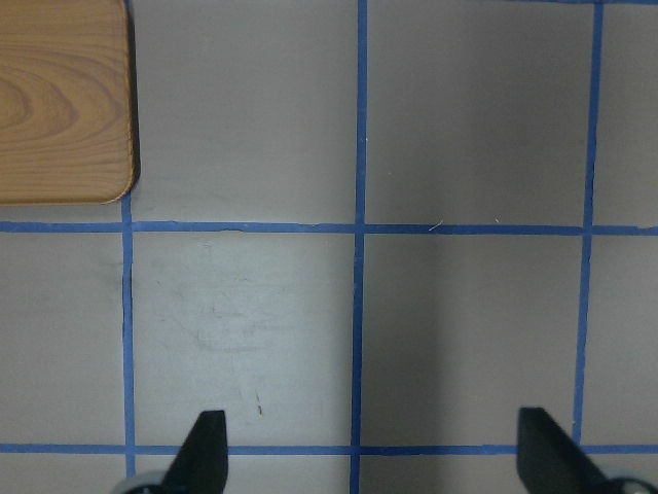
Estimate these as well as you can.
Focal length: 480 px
Query: What is the true 3D distance from point column 582, row 256 to point column 378, row 363?
Result: 24.5 cm
Query: Find the distance between point column 301, row 468 and point column 254, row 259.
Result: 23.2 cm
Query: Is point column 254, row 259 nearer than 70 cm to the camera or not?
Result: yep
Query: What's the z-distance of point column 529, row 162 from the camera?
Result: 49.8 cm
Query: Need depth of point column 319, row 23 from the camera.
Result: 48.4 cm
Query: Give the depth of point column 582, row 256 relative to the camera.
Result: 50.6 cm
Query: How far is point column 509, row 318 away from point column 319, row 23?
Result: 36.6 cm
